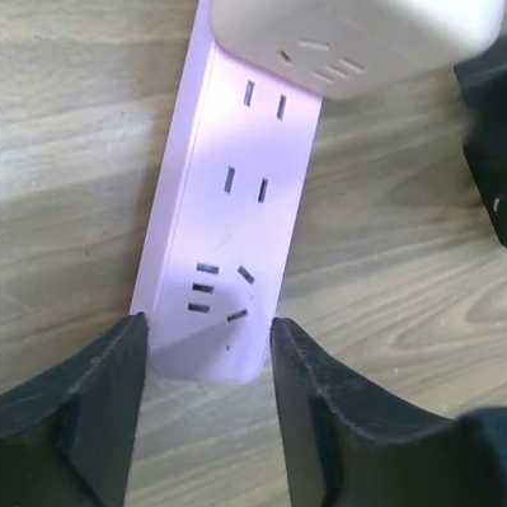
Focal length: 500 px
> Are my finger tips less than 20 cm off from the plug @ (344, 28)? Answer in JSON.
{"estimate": true}
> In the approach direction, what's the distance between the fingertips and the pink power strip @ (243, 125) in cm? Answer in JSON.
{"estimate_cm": 5.2}
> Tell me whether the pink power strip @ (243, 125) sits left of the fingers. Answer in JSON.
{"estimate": false}
